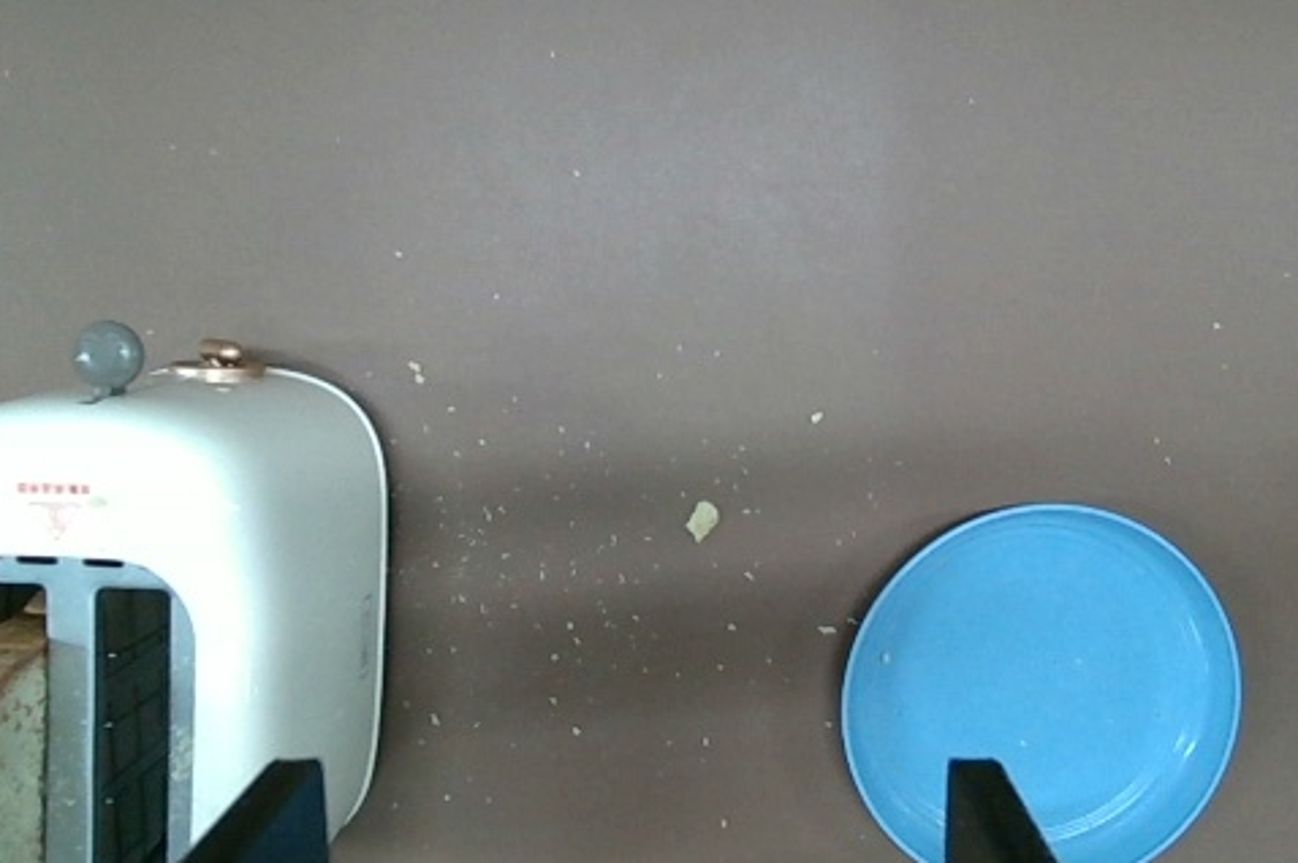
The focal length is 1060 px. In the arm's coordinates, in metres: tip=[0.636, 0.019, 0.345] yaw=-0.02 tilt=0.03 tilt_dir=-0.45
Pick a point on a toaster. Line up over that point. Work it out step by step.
Toaster: pixel (207, 535)
Going straight down, the gripper lands at: (666, 438)
Error right in the picture ~ -0.152 m
Error up in the picture ~ -0.004 m
Picture right, in the arm's axes = (cos(yaw), sin(yaw)) = (cos(-0.02), sin(-0.02)) = (1.000, -0.020)
Picture up, in the arm's axes = (-sin(yaw), cos(yaw)) = (0.020, 1.000)
Move = error right * picture right + error up * picture up = -0.152 * (1.000, -0.020) + (-0.004) * (0.020, 1.000) = (-0.152, -0.001) m
Goal = tip + move = (0.636, 0.019) + (-0.152, -0.001) = (0.484, 0.018) m
Distance to move = sqrt((-0.152)**2 + (-0.001)**2) = 0.152 m
Already lined up (within 0.02 m)? 0.152 >= 0.02, so no
